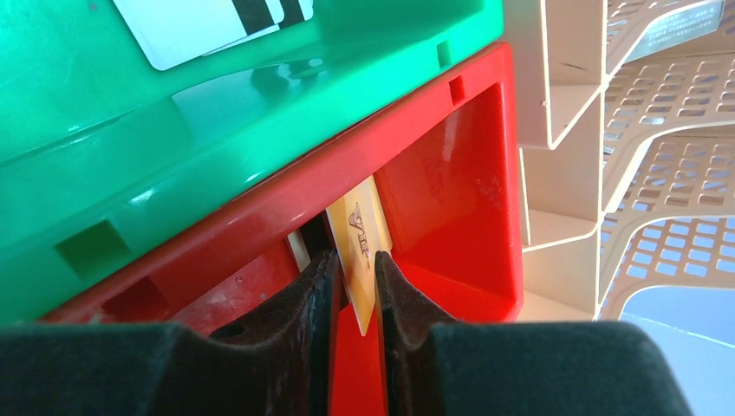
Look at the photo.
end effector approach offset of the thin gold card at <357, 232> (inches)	0.4
